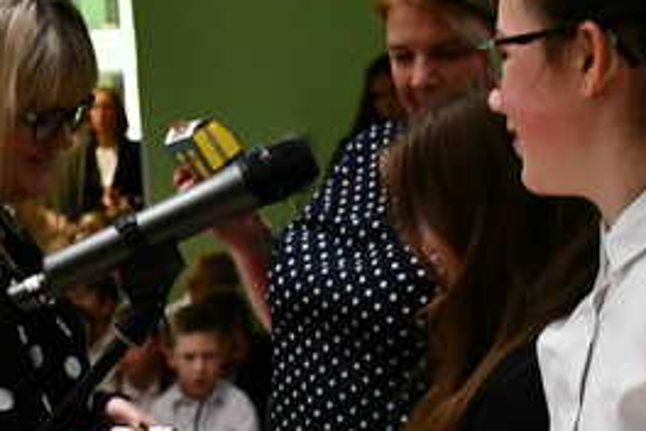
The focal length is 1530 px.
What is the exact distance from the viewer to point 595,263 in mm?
1438

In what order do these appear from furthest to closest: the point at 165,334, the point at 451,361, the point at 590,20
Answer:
the point at 165,334 > the point at 451,361 > the point at 590,20

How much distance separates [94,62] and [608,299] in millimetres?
748

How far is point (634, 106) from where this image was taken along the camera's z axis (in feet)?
3.74

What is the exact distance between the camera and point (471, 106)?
154 centimetres

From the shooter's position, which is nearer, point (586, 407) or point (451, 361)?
point (586, 407)

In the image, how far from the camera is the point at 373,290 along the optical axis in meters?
1.76

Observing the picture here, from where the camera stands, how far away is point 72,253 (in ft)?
3.77

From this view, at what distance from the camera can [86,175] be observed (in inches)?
207

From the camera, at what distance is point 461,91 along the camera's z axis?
1.69 m

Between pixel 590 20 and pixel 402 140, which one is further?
pixel 402 140

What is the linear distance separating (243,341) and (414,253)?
2.62 meters

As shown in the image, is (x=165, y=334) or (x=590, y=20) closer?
(x=590, y=20)

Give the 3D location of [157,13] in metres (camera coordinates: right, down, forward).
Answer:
(-0.44, -0.54, 4.13)

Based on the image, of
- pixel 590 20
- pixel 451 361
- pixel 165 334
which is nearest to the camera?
pixel 590 20

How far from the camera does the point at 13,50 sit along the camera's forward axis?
161cm

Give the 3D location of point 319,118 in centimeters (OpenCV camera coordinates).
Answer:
(-1, -26, 415)

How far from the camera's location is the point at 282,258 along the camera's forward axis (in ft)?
6.26

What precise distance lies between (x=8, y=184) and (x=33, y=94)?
0.33 ft

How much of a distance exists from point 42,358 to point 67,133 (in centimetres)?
25

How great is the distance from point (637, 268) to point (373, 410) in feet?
2.18

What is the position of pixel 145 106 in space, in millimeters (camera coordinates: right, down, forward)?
(-476, -291, 4120)

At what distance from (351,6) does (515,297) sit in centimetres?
277
